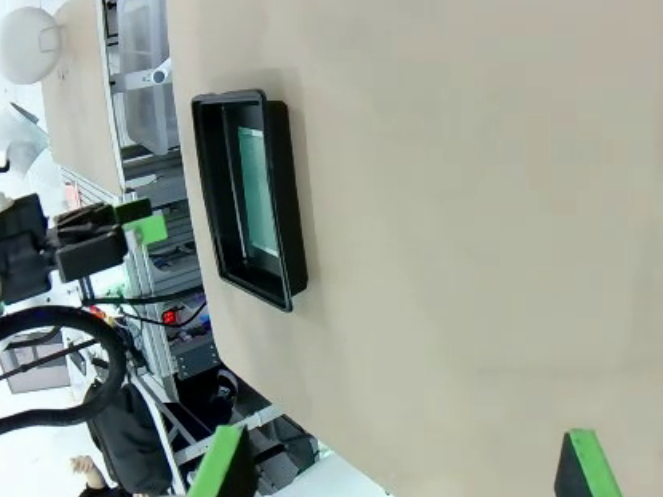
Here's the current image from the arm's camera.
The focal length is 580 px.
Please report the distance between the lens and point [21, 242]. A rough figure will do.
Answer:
about 45 centimetres
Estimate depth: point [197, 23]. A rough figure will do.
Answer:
about 55 centimetres
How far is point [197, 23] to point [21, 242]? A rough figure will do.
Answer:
about 28 centimetres
